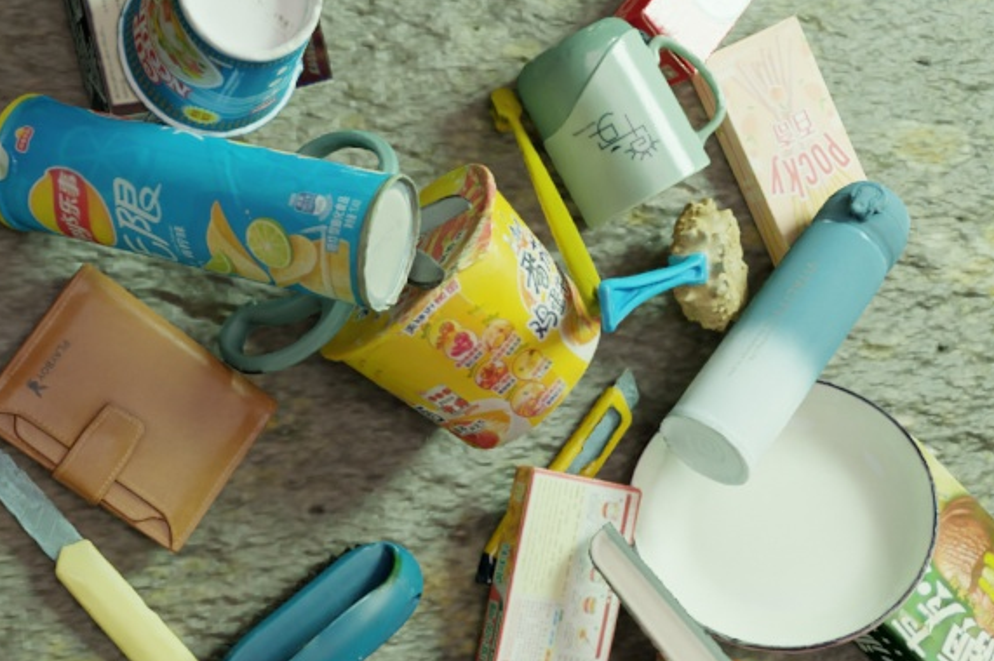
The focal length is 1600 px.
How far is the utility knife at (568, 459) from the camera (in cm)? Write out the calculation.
Opposite edges: (637, 385), (479, 582)
Actual span parallel to the image plane ≈ 15.6 cm
Span in the image = √((637 - 479)² + (582 - 385)²) = 253 px
Depth = focal length × actual span / span in the image = 1600 × 15.6 / 253 = 98.7 cm
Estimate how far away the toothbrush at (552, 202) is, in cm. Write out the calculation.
Opposite edges: (495, 89), (597, 314)
Actual span parallel to the image plane ≈ 14.4 cm
Span in the image = √((597 - 495)² + (314 - 89)²) = 247 px
Depth = focal length × actual span / span in the image = 1600 × 14.4 / 247 = 93.3 cm
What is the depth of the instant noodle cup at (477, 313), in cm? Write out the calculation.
Opposite edges: (487, 166), (357, 371)
Actual span parallel to the image plane ≈ 13.7 cm
Span in the image = √((487 - 357)² + (371 - 166)²) = 243 px
Depth = focal length × actual span / span in the image = 1600 × 13.7 / 243 = 90.2 cm
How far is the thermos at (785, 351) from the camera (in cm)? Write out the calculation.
Opposite edges: (891, 190), (690, 467)
Actual span parallel to the image plane ≈ 21.5 cm
Span in the image = √((891 - 690)² + (467 - 190)²) = 342 px
Depth = focal length × actual span / span in the image = 1600 × 21.5 / 342 = 100.6 cm
